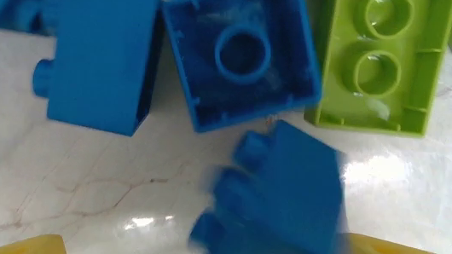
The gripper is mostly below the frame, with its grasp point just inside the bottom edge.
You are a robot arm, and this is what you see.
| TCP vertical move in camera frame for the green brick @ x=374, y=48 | up |
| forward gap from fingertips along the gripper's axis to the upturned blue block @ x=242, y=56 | 1.4 cm |
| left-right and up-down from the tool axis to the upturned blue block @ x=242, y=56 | right by 1.1 cm, then up by 5.1 cm |
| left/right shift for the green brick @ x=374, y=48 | right by 4.9 cm |
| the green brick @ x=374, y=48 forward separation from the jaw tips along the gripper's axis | 2.4 cm |
